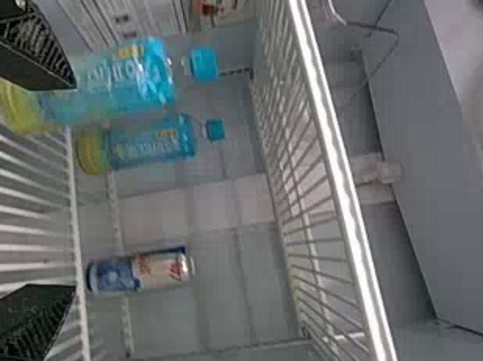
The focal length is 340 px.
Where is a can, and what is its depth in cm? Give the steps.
Pixel: (155, 269)
Opposite edges: (86, 281), (191, 264)
Apparent size = √((191 - 86)² + (281 - 264)²) = 106 px
True size ≈ 13.3 cm
Depth = focal length · true size / apparent size = 340 · 13.3 / 106 = 42.7 cm
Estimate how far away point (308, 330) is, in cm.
50.4
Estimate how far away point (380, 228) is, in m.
0.556
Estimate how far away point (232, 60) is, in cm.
57.2
